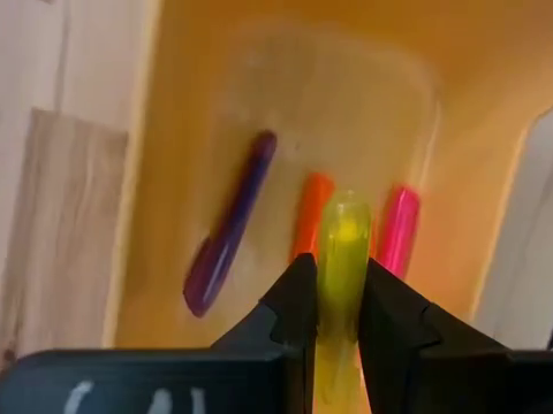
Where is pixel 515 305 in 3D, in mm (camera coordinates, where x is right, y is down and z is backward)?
(155, 64, -228)

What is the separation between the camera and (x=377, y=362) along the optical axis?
0.078 m

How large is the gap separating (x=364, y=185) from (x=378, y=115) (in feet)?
0.116

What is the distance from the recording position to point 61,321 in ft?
0.558

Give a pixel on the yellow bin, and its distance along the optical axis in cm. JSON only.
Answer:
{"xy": [509, 104], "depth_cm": 14.4}

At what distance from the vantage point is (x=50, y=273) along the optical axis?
165mm

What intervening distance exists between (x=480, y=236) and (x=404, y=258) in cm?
4.5

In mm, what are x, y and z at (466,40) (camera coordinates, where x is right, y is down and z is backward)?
(79, -70, -150)

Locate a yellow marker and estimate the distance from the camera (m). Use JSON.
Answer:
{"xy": [341, 248], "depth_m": 0.077}

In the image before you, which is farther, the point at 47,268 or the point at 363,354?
the point at 47,268

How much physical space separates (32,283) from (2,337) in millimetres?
27

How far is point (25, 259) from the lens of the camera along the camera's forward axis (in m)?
0.162

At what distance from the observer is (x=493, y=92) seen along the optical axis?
152mm

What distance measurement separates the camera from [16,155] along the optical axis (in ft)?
0.506

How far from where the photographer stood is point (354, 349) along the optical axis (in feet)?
0.294

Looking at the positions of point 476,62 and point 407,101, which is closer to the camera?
point 476,62

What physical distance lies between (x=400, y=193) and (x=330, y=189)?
0.127ft

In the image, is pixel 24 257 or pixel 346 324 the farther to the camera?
pixel 24 257

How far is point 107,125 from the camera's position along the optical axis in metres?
0.159
